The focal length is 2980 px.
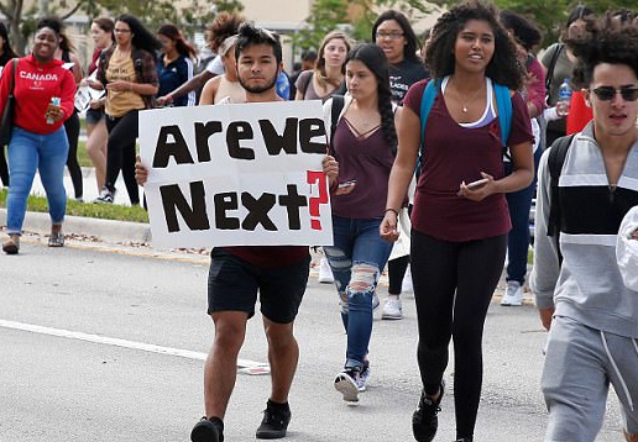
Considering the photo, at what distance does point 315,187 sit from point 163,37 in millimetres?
18244

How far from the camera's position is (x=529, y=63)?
20.5 m

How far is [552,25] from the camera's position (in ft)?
215

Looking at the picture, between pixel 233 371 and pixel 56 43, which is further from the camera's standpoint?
pixel 56 43

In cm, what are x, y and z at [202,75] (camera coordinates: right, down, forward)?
(-112, -140, 2862)

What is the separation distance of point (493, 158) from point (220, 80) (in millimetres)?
4245

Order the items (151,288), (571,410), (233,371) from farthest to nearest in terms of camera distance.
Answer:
(151,288)
(233,371)
(571,410)

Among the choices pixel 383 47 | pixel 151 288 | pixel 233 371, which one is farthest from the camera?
pixel 151 288

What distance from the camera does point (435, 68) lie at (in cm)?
1267

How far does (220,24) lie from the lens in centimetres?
2289

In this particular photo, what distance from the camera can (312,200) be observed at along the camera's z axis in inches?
506

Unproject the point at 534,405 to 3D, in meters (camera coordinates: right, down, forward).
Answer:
(1.08, 0.92, 14.85)

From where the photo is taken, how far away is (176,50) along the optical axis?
31.6 metres

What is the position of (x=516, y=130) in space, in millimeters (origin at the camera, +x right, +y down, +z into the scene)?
(836, -385, 12624)

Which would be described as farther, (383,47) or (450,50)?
(383,47)

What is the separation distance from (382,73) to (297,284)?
316 centimetres

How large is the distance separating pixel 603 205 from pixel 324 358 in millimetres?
7632

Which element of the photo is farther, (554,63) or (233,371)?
(554,63)

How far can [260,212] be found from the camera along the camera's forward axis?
12636mm

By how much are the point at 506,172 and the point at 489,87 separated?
739cm

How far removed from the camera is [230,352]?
40.6 ft

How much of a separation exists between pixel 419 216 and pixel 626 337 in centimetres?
324

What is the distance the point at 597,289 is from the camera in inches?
370
